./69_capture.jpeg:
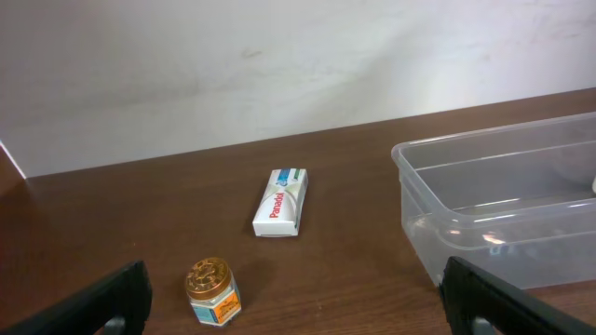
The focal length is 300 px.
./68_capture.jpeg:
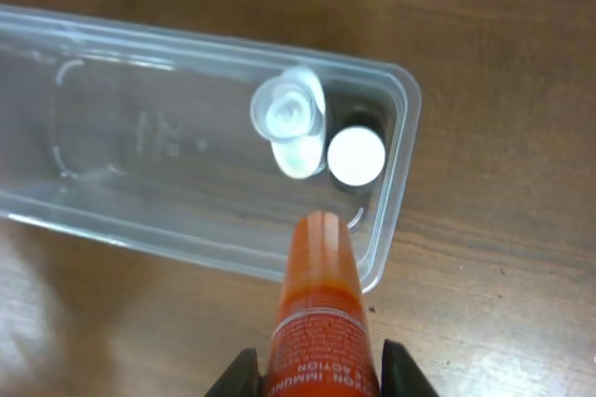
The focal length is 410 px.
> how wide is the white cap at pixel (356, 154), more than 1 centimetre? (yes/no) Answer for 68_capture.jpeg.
yes
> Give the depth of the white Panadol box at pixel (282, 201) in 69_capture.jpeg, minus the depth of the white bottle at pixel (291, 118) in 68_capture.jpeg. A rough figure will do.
19 centimetres
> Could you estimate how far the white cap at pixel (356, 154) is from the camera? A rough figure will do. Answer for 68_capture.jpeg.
~22 centimetres
